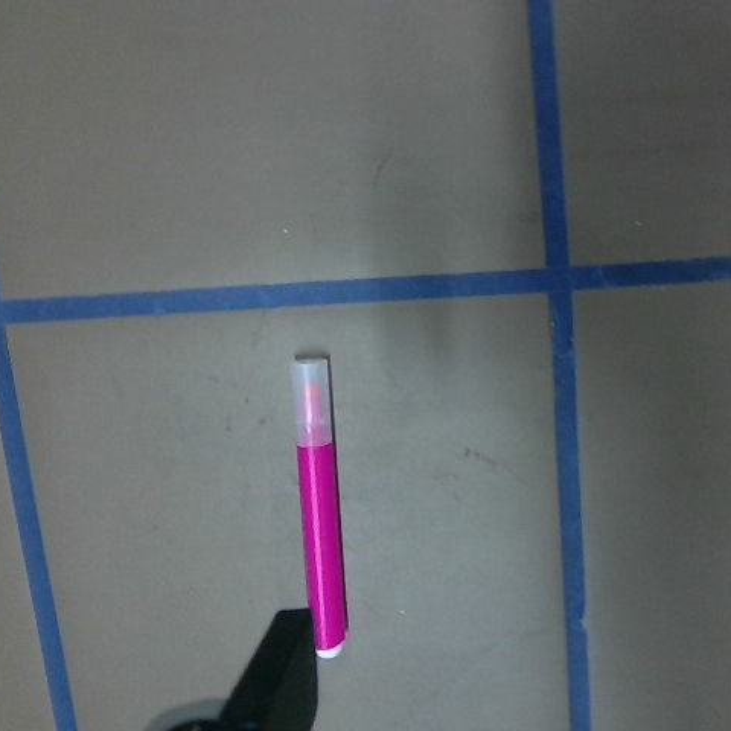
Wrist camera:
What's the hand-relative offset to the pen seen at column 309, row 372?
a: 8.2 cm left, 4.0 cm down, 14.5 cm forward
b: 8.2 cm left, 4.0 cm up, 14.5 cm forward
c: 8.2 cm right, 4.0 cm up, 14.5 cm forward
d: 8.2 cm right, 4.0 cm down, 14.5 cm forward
b
